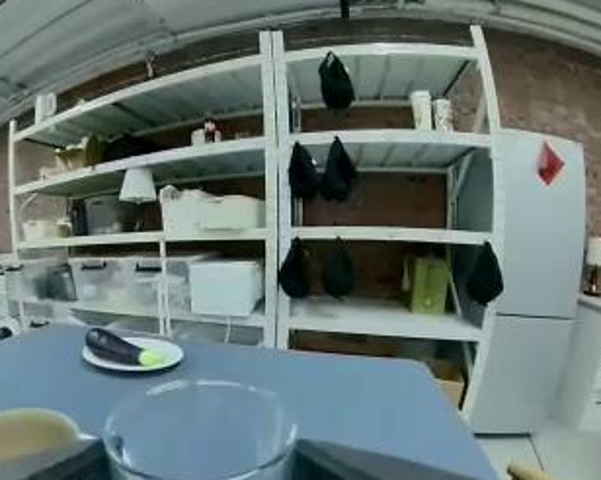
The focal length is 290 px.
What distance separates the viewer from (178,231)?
1445 mm

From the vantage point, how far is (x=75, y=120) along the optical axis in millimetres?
1504

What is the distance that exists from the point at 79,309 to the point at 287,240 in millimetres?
1334

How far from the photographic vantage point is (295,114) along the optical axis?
5.863 feet

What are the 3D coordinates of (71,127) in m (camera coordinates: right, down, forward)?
(-1.478, -0.848, 1.590)

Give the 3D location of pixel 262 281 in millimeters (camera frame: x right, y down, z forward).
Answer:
(-182, 205, 1443)

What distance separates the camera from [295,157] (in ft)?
4.307

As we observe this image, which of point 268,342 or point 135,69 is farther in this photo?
point 135,69

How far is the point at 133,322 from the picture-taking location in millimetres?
1487

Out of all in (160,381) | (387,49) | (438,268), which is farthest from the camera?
(438,268)

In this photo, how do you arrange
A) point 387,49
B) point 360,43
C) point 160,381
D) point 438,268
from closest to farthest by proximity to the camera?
point 160,381 < point 387,49 < point 438,268 < point 360,43

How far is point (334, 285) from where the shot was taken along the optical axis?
127.1cm

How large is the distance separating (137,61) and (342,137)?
190.0 cm

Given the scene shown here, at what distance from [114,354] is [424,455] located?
40.6cm

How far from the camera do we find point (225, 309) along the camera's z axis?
1284 mm

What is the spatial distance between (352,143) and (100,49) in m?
2.511

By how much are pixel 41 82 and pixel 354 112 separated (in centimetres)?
271.4

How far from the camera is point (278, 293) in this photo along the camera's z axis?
1.340m

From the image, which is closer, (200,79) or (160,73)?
(200,79)

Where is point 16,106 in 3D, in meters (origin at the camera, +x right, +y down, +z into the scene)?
(-2.601, -1.494, 1.970)

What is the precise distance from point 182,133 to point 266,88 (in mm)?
931

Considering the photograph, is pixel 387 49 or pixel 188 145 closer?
pixel 387 49

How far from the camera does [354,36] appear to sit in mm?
1931
